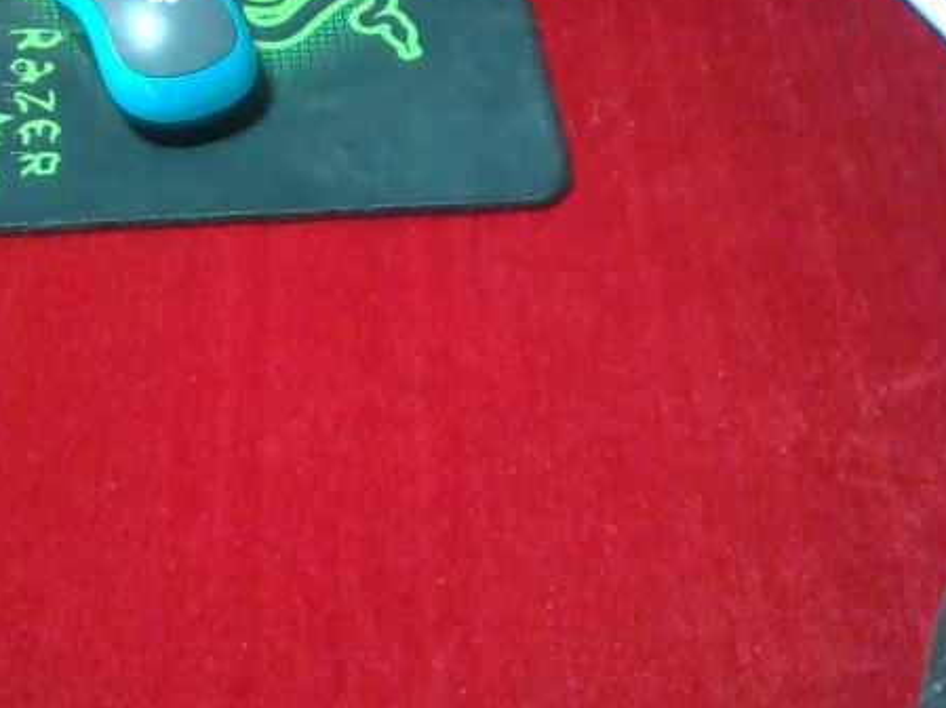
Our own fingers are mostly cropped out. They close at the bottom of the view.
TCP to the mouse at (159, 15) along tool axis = 34 centimetres.
